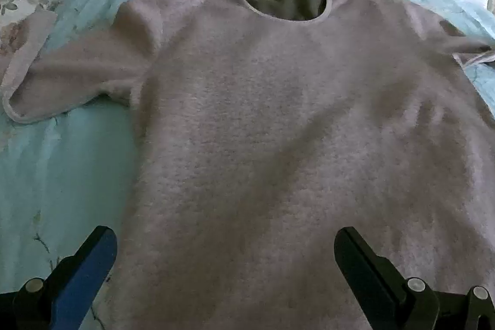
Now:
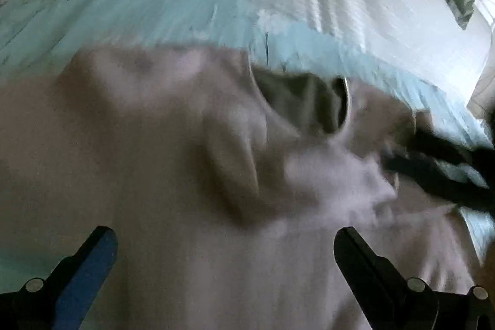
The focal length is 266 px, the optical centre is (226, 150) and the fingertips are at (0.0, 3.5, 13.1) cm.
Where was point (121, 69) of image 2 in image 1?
[149, 6]
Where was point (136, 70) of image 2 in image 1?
[159, 6]
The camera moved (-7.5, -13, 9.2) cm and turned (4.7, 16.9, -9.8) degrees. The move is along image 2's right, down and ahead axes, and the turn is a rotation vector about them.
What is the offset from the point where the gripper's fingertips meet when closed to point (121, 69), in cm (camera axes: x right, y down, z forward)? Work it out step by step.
Match in image 1: (149, 6)
Lens distortion: too large to triangulate
Depth by eye ~ 20.8 cm
Right of the camera ~ -9.0 cm
Down from the camera ~ -7.0 cm
Offset = (right, down, depth) - fingertips = (-9.0, -7.0, 20.8) - (0.0, 3.5, 13.1) = (-9.0, -10.5, 7.7) cm
If I closed now, would that point be between the fingertips? no
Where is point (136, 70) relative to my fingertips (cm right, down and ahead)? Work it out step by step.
Match in image 1: (159, 6)
Lens distortion: too large to triangulate
Depth by eye ~ 22.3 cm
Right of the camera ~ -8.1 cm
Down from the camera ~ -7.2 cm
Offset = (right, down, depth) - fingertips = (-8.1, -7.2, 22.3) - (0.0, 3.5, 13.1) = (-8.1, -10.7, 9.2) cm
If I closed now, would that point be between the fingertips? no
